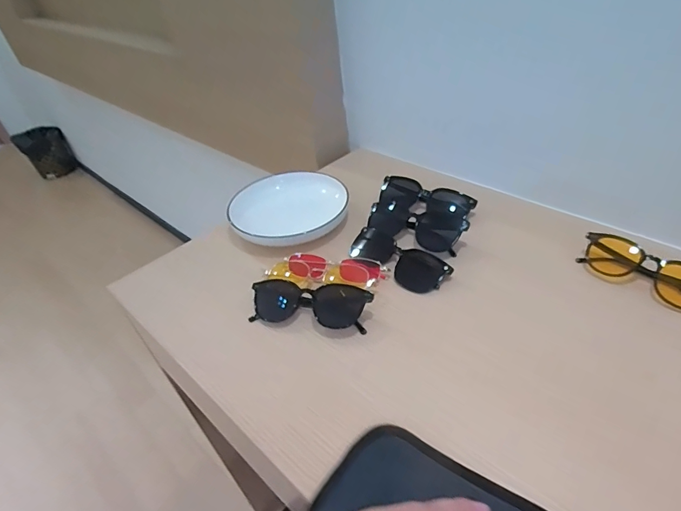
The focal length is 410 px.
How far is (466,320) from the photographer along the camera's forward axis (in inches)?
17.82

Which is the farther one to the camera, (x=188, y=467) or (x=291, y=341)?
(x=188, y=467)

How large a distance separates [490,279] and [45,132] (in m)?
2.525

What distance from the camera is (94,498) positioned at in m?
1.202

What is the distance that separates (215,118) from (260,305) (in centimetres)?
183.3

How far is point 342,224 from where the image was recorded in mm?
592

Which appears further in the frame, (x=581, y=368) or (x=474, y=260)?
(x=474, y=260)

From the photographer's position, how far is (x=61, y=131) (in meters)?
2.292

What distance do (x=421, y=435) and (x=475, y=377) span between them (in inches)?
3.64

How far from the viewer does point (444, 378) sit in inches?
15.76

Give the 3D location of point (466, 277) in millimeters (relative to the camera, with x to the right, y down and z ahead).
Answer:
(155, 28, 489)

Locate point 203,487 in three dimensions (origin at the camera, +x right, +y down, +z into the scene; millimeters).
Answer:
(-391, 667, 1197)

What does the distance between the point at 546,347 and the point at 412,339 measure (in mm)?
150

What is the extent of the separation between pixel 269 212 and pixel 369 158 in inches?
9.52

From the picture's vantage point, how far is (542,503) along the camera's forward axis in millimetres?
298

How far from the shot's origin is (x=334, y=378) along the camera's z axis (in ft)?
1.355

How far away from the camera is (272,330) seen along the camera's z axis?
0.462m

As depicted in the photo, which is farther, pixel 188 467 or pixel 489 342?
pixel 188 467

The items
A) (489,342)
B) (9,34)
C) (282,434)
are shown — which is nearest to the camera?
(282,434)

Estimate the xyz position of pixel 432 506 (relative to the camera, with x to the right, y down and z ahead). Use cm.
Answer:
(6.7, 18.1, 28.8)

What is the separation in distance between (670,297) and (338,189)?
0.430 meters

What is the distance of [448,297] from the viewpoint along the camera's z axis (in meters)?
0.470

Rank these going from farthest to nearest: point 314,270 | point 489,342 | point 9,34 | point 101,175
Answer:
point 101,175 > point 9,34 > point 314,270 > point 489,342
